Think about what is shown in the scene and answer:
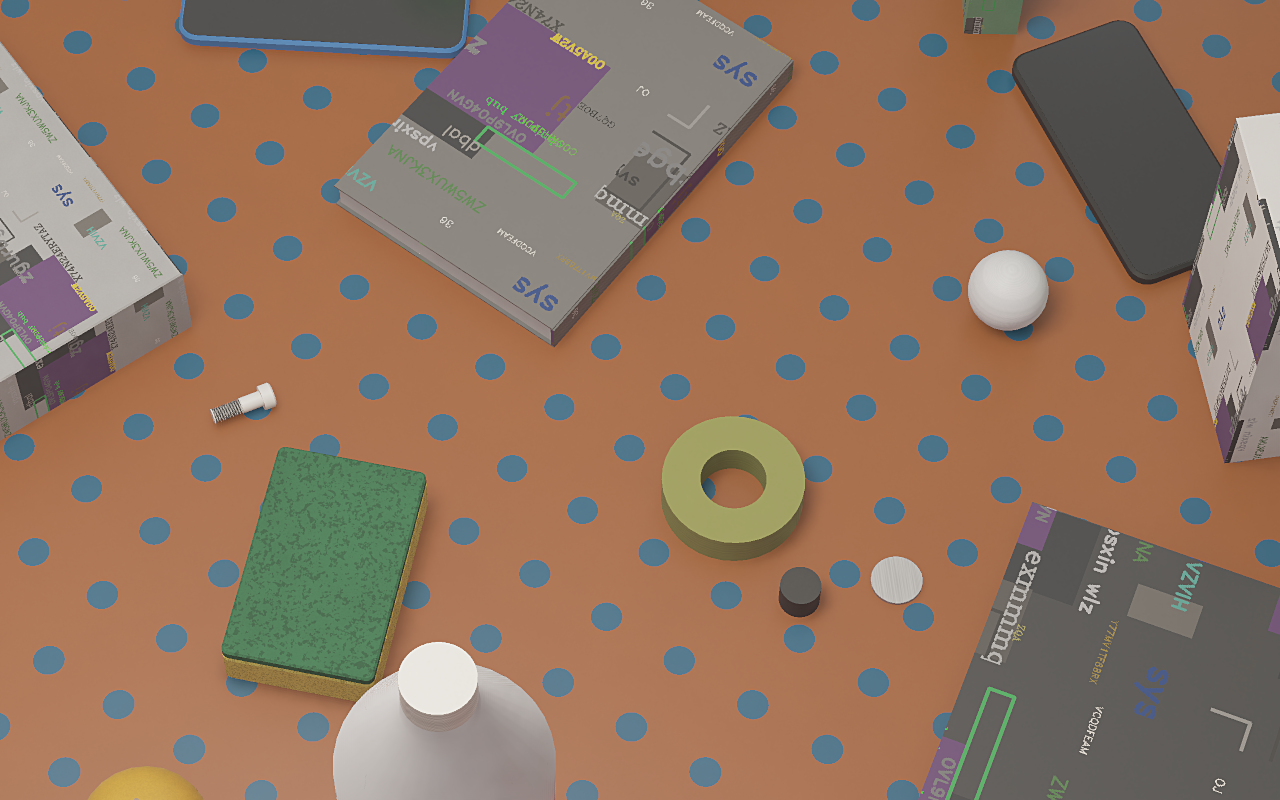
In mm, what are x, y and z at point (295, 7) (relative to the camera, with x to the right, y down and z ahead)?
(-180, -205, 1848)

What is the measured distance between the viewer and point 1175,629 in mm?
1677

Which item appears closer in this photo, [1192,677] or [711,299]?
[1192,677]

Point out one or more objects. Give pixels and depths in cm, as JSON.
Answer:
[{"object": "book", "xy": [562, 147], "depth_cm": 179.7}, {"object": "ball", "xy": [1008, 290], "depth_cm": 173.7}]

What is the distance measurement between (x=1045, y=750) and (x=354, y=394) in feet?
1.252

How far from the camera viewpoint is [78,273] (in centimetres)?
171.6

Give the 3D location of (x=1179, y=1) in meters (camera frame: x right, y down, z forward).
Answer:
(0.285, -0.210, 1.869)

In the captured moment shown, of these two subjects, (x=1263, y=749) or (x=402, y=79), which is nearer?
(x=1263, y=749)

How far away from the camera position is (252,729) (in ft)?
5.431

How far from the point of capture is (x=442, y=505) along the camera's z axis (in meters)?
1.715

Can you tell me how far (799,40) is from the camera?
1853 millimetres

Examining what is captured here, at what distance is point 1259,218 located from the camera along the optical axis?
161.3cm

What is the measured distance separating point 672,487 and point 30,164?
14.05 inches

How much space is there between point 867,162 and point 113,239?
38.7 cm

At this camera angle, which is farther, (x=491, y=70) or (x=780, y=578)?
(x=491, y=70)

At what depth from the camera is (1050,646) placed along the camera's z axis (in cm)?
167.1

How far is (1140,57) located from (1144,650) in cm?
34.2

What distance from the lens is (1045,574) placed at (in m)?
1.690
